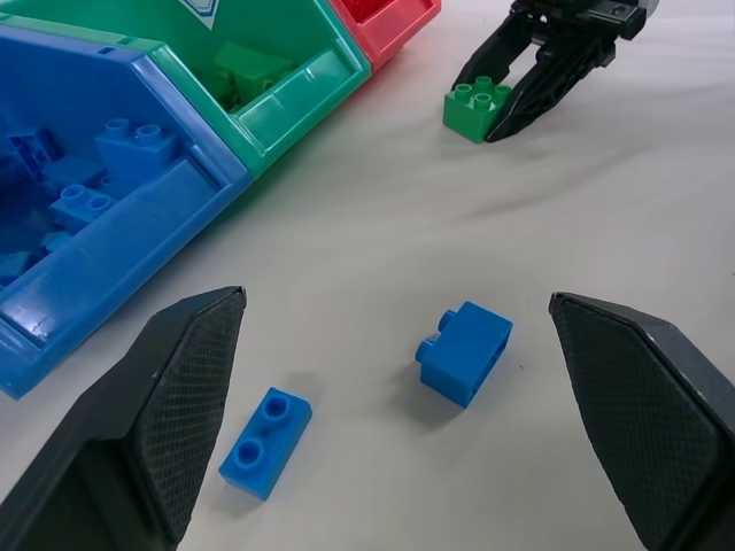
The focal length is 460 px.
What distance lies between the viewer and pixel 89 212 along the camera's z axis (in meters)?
0.187

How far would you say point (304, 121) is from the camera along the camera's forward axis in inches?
9.67

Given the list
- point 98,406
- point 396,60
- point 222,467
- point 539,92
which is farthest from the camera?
point 396,60

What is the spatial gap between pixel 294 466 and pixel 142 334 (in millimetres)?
91

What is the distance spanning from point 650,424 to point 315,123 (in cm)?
22.5

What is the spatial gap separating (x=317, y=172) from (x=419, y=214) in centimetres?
6.9

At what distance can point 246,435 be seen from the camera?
0.147 meters

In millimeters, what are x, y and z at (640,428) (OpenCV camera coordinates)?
(43, 24, 71)

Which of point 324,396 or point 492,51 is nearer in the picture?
point 324,396

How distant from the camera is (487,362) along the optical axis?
6.15 inches

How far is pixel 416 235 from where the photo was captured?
0.217m

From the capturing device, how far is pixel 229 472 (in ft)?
0.458

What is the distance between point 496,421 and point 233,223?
159 mm

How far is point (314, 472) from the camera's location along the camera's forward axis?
0.474 feet

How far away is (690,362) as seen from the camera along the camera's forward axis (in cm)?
6.7

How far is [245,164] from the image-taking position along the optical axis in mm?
211

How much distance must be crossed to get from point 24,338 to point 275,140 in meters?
0.138

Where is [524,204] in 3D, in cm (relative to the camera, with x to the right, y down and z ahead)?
(7.9, -3.6, 22.6)

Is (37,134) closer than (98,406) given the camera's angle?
No

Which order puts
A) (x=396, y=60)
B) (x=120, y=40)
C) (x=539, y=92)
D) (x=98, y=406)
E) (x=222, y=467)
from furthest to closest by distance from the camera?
(x=396, y=60), (x=539, y=92), (x=120, y=40), (x=222, y=467), (x=98, y=406)

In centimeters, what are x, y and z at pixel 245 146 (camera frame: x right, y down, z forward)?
(-5.7, -6.2, 21.3)

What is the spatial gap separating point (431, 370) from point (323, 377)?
40 millimetres

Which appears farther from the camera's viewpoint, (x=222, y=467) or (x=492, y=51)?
(x=492, y=51)
